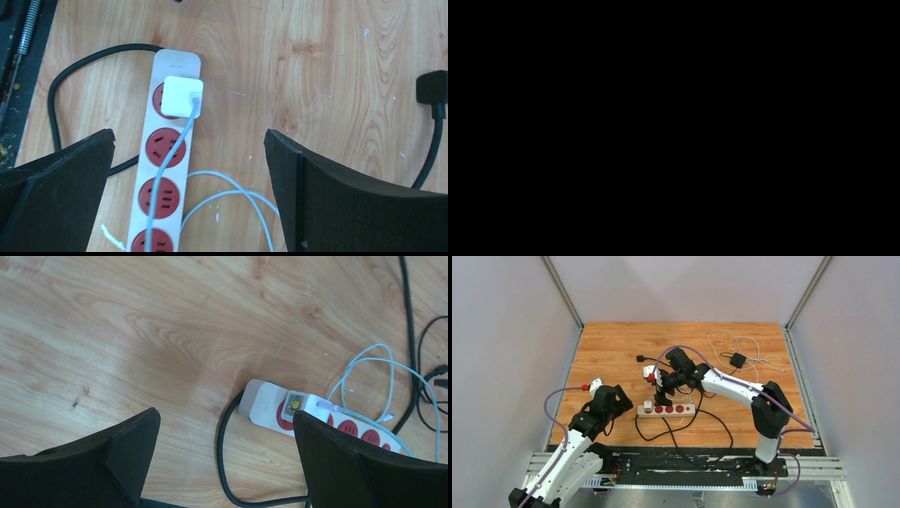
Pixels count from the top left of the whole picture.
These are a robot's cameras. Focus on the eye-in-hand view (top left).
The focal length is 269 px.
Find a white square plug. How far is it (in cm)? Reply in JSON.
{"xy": [183, 96], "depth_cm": 22.0}
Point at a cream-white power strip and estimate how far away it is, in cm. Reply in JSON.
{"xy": [177, 62], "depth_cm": 25.8}
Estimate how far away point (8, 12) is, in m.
0.287
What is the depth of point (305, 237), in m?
0.095
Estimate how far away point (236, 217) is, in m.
0.276
